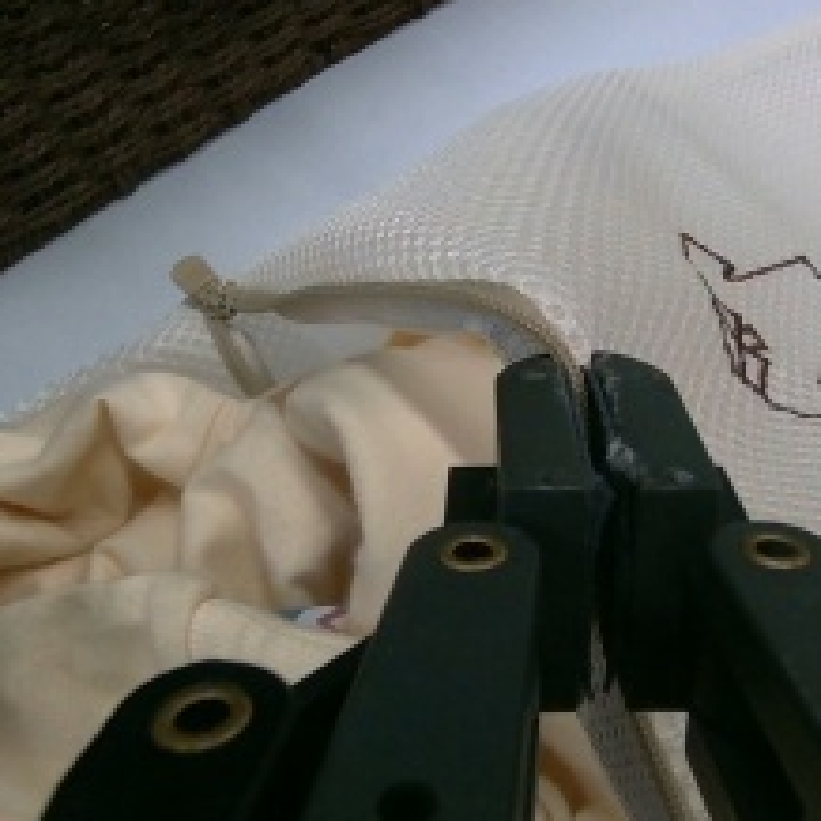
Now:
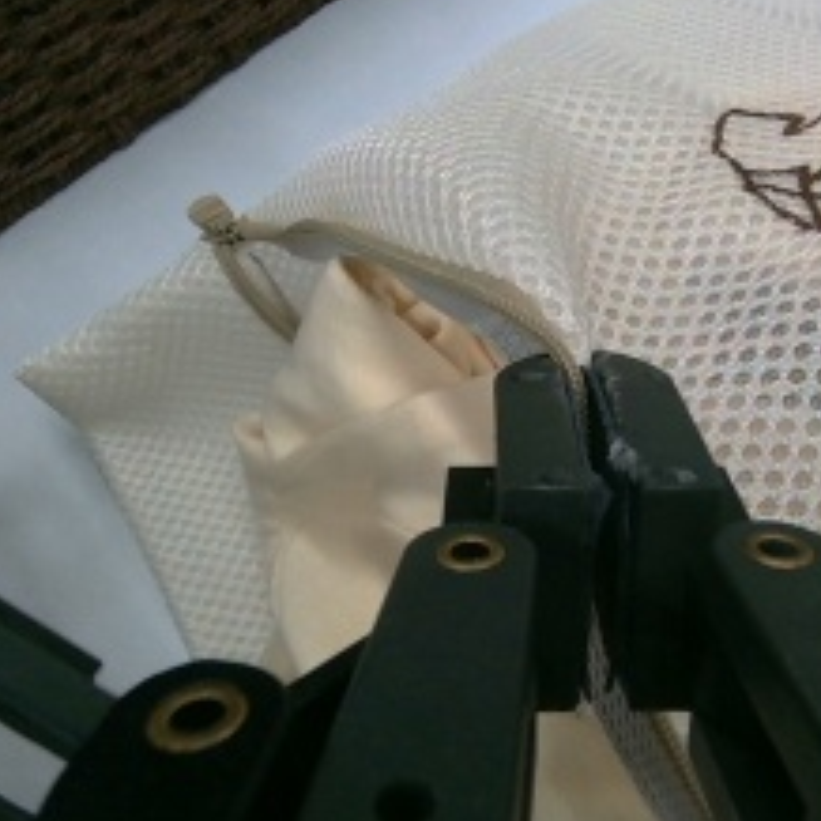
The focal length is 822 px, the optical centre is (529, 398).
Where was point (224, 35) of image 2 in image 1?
[229, 94]
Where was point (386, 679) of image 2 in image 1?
on the gripper
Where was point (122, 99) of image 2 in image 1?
[127, 151]
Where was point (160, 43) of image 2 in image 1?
[167, 100]
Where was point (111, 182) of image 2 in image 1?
[111, 230]
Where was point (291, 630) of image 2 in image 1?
hidden
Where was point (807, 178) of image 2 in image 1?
moved
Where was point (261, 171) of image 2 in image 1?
[260, 227]
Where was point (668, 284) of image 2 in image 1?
hidden
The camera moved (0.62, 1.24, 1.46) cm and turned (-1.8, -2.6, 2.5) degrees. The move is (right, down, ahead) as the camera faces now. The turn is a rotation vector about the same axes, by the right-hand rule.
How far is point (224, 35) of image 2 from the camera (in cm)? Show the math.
In image 1: (229, 94)
Lens distortion: small
Corrected for the turn = (229, 94) rotated by (1.8, 2.6, -2.5) degrees = (254, 82)
Parallax in y = 82 - 35 = 47 px
Pixels from centre = 82 - 398 = -316 px
Depth = (focal length * move down - pixels from centre * move ahead) / parallax = (822 * 1.24 - (-316) * 1.46) / 47 = (1019.28 - (-461.36)) / 47 = 1480.64 / 47 = 31.5 cm
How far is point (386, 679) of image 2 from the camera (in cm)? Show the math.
In image 1: it moves with the camera, so can't triangulate
Depth by eye: about 5.8 cm
